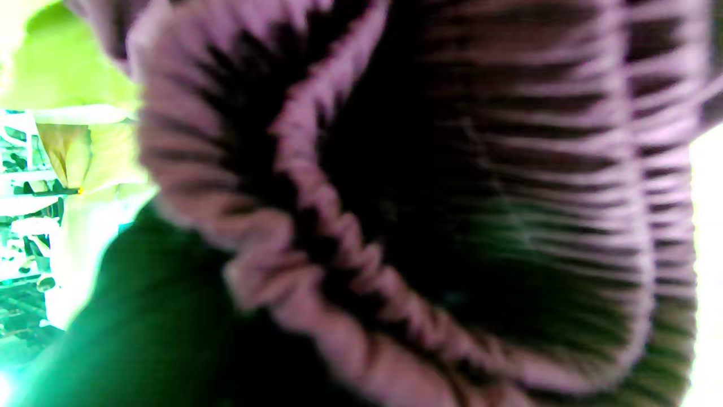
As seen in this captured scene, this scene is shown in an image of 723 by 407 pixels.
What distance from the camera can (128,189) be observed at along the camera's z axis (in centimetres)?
83.6

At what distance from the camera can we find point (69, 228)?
892 millimetres
